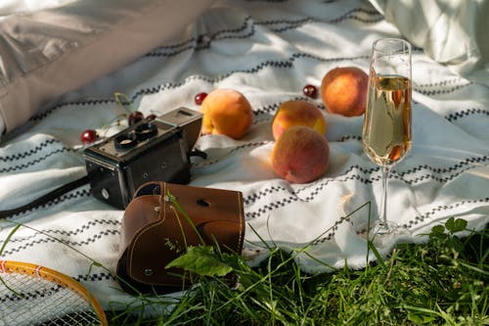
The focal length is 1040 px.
> How wide do my fingers need to spread to hold the brown leather camera case, in cm?
11.3 cm.
> Let me know the length of the glass stem. Measure in cm.
6.7 cm.
> Where along the depth axis is the ripe peach with red blush located at x=300, y=155, counting from the camera, in cm?
125.1 cm.
> How wide does the hand have to open to take the champagne flute, in cm?
4.7 cm.
> open gripper how much for the ripe peach with red blush located at x=300, y=155, in cm?
6.9 cm.
